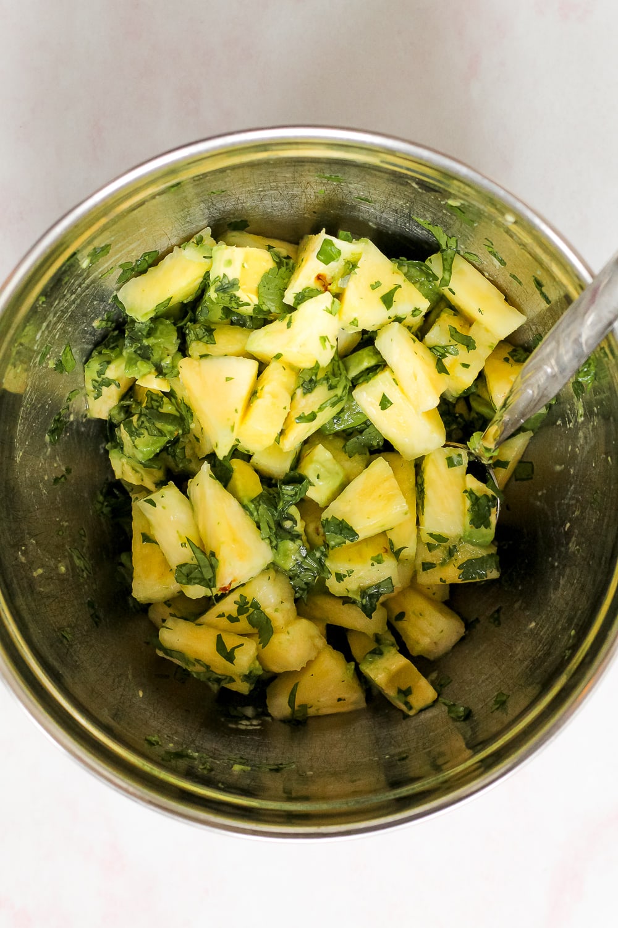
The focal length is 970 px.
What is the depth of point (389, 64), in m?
0.354
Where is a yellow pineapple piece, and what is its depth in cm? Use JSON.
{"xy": [227, 531], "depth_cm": 30.1}
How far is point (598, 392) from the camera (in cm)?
29.1
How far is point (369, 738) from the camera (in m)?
0.307
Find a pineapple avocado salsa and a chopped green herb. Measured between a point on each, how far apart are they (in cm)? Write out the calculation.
Pineapple avocado salsa: at (308, 456), depth ≈ 31.6 cm
Chopped green herb: at (444, 249), depth ≈ 30.4 cm
Difference across the image ≈ 7.7 cm
Depth difference = 31.6 − 30.4 = 1.2 cm
Straight-line distance = √(difference across the image² + depth difference²) = √(7.7² + 1.2²) = 7.8 cm
